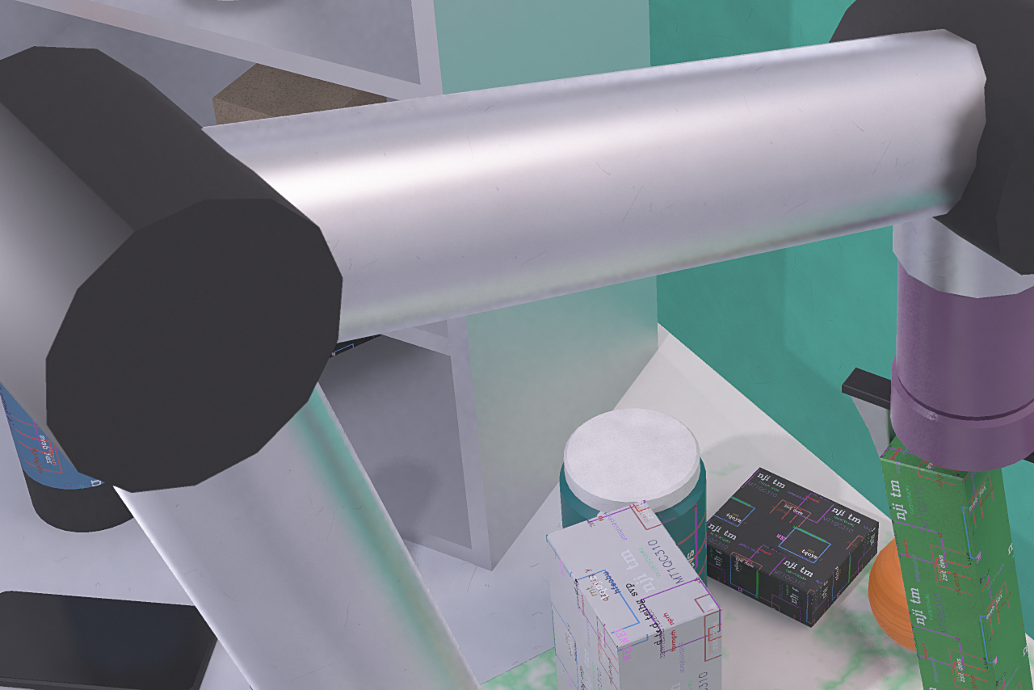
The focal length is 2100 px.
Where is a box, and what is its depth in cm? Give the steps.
Position in the image: (788, 546)
Endpoints: (717, 511), (853, 579)
Size in pixels = sqrt((853 - 717)^2 + (579 - 511)^2) = 152 px
True size: about 9.5 cm
Distance from the camera = focal length * true size / size in pixels = 2100 * 9.5 / 152 = 131.2 cm
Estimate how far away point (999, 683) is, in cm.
108.6
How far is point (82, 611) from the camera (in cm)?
132.7
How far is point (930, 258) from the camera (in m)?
0.896
